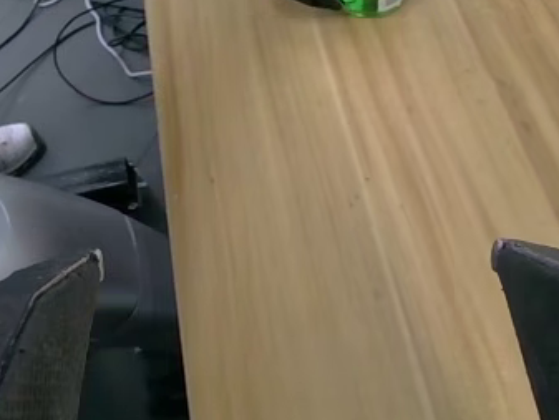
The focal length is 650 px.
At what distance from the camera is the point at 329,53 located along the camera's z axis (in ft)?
1.33

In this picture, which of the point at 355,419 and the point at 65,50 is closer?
the point at 355,419

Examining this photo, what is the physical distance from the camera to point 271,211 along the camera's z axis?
0.36 metres

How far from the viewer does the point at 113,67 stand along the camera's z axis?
1.23m

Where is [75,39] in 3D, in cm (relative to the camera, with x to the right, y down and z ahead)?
(-41.1, -34.3, 127.6)

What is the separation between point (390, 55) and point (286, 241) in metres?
0.14

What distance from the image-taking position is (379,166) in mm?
364

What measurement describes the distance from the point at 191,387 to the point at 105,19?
110.7 cm

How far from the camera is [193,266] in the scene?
0.34 metres

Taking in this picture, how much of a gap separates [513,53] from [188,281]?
0.23 m

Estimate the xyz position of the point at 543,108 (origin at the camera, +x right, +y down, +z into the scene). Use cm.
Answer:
(14.9, -5.7, 37.3)

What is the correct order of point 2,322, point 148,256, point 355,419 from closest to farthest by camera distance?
point 2,322, point 355,419, point 148,256

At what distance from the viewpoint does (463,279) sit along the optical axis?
326 mm

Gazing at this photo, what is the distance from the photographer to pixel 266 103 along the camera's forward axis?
0.39 meters

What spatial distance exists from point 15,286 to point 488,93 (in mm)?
346

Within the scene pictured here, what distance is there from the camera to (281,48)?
412 mm

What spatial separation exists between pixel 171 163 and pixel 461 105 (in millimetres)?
171

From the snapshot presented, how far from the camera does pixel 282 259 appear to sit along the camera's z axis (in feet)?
1.12

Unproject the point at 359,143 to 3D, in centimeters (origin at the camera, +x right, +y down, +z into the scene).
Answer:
(4.5, -3.8, 37.2)

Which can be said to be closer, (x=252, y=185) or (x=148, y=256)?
(x=252, y=185)

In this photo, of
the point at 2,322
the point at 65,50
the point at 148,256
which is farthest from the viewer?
the point at 65,50

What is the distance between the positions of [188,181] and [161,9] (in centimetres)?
14.0

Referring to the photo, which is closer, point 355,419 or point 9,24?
point 355,419
